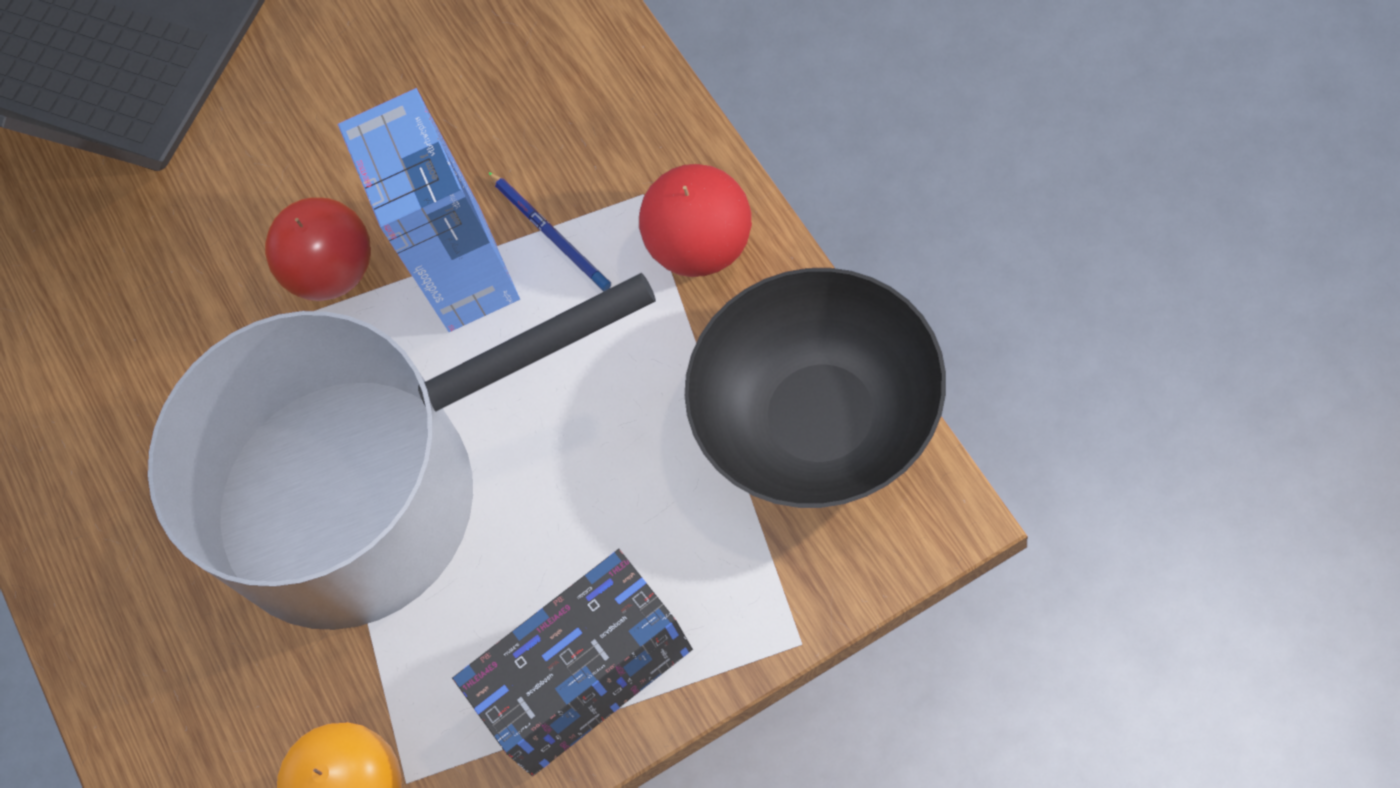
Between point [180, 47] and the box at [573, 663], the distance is 67 cm.
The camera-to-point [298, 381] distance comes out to 133 cm.
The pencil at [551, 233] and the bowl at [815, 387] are 24 cm apart.
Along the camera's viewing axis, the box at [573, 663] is 116 cm out.
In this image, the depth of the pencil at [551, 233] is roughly 136 cm.
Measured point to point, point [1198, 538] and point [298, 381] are 113 cm apart.
